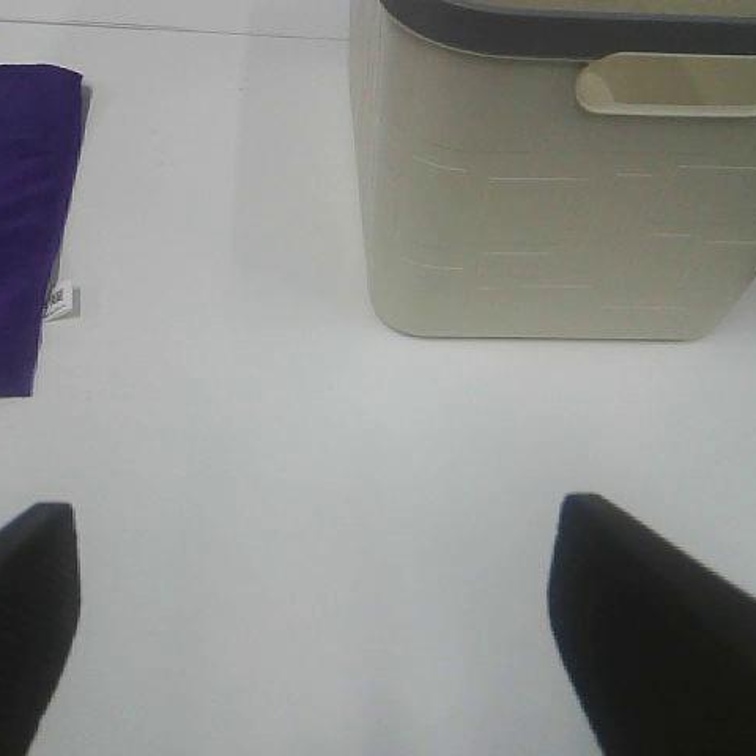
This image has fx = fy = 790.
600 millimeters forward along the gripper axis — would that still leave it short of the tag seen at (62, 303)?
Options: Yes | No

No

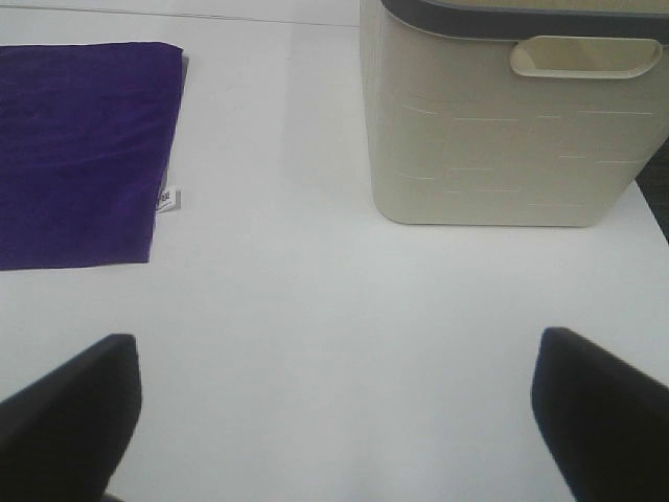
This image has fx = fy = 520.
350 millimeters forward along the gripper axis — would that still leave it short of the basket seen at (501, 127)?
Options: Yes | No

No

